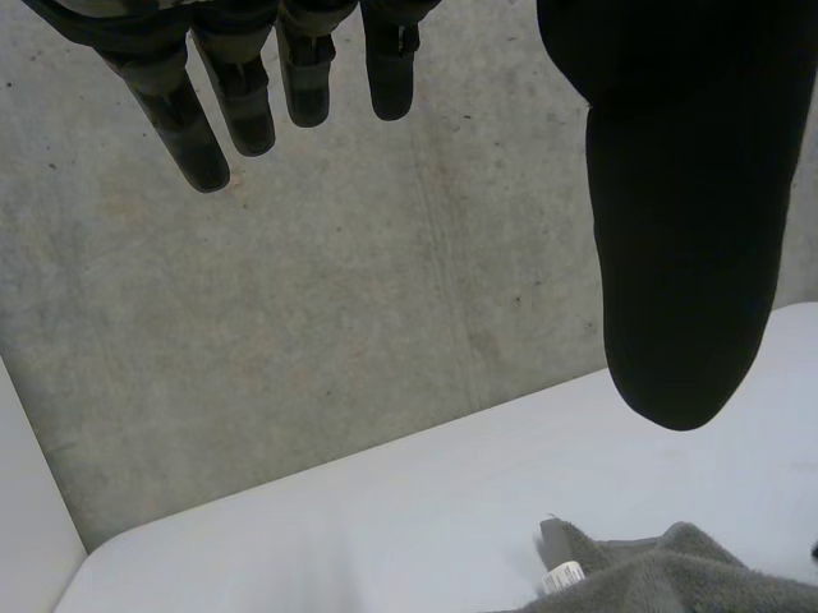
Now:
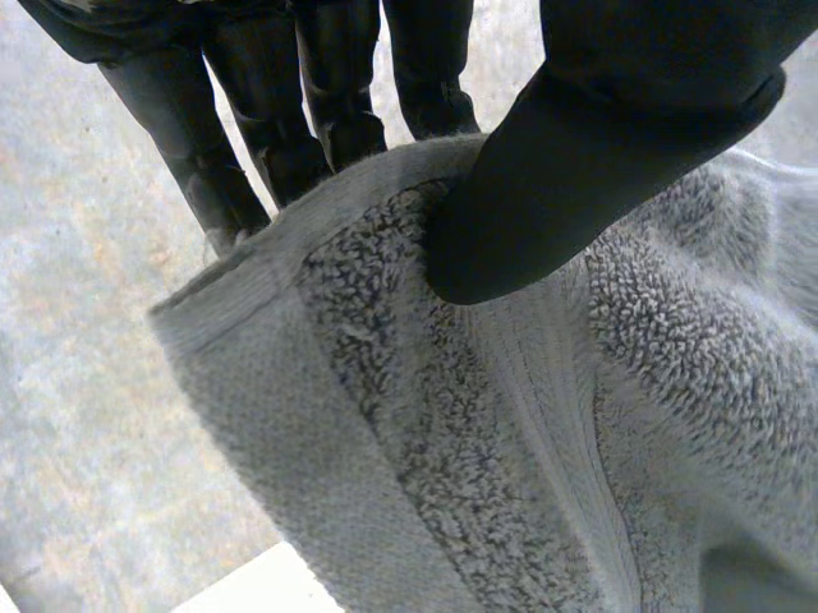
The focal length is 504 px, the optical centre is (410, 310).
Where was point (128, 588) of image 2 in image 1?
[149, 480]
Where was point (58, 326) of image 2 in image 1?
[128, 226]
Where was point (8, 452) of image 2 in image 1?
[66, 333]
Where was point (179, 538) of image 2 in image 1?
[202, 448]
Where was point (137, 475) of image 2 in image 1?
[175, 382]
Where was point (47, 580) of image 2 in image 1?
[80, 455]
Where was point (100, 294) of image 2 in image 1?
[172, 204]
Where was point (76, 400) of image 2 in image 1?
[132, 300]
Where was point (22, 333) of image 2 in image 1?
[95, 226]
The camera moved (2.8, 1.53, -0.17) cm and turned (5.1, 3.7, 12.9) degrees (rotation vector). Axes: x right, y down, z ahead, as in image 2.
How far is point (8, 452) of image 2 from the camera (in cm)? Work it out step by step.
In image 1: (66, 333)
Lens distortion: small
Corrected for the turn = (66, 333) rotated by (-5.1, -3.7, -12.9) degrees = (31, 465)
Parallax in x = 31 − 8 = 23 px
Pixels from centre = 31 − 410 = -379 px
Depth = (focal length × move right − pixels from centre × move ahead) ÷ parallax = (504 × 2.8 − (-379) × (-0.17)) ÷ 23 = (1411.2 − 64.43) ÷ 23 = 1346.77 ÷ 23 = 58.6 cm
